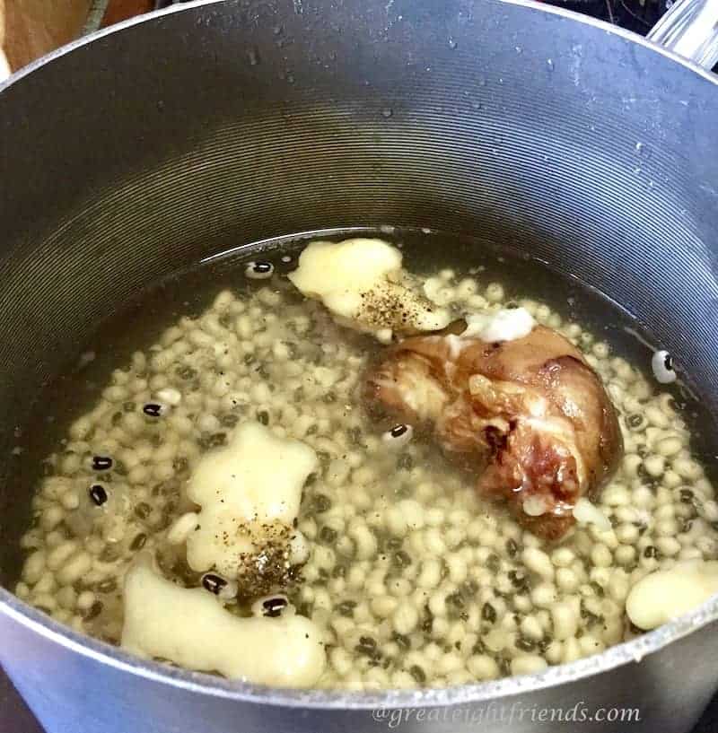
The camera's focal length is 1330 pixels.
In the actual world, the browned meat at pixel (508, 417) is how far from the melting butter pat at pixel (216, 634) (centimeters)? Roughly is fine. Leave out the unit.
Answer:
12
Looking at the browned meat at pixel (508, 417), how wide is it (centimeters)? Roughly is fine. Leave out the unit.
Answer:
6
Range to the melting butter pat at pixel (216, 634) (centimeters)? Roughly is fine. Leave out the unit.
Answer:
39
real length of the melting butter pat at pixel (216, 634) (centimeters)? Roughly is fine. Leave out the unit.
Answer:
6
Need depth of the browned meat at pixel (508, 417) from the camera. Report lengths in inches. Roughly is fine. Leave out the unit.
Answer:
17
